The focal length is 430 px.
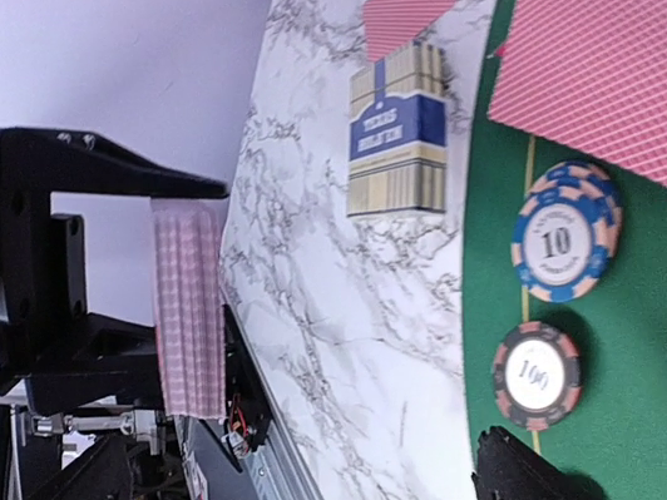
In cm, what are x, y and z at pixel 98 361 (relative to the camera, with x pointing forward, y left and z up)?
(14.3, 8.8, -4.3)

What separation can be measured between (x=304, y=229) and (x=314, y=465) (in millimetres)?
192

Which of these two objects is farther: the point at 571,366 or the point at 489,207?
the point at 489,207

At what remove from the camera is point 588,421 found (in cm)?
12.9

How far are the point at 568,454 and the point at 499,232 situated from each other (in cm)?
9.5

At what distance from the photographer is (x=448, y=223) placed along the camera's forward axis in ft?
0.680

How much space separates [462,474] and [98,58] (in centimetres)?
56.0

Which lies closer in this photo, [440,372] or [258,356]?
[440,372]

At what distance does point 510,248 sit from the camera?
170 millimetres

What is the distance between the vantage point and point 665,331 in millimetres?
109

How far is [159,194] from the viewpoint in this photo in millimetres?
134

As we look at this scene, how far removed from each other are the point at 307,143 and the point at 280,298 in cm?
14.1

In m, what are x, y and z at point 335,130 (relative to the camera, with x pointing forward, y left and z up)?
(0.313, -0.002, 0.088)

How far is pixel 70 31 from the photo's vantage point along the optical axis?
16.27 inches

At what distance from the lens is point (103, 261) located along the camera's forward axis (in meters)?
0.592

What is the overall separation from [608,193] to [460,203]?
8.1cm

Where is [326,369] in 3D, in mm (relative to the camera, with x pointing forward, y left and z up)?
(306, 4, -86)

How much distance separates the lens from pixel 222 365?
11.4 centimetres

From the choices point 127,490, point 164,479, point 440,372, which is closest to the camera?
point 127,490

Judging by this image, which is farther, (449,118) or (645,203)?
(449,118)

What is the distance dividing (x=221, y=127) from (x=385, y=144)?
0.393 meters

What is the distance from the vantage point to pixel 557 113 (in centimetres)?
13.8

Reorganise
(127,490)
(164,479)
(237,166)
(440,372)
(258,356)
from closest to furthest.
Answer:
(127,490) < (440,372) < (258,356) < (237,166) < (164,479)
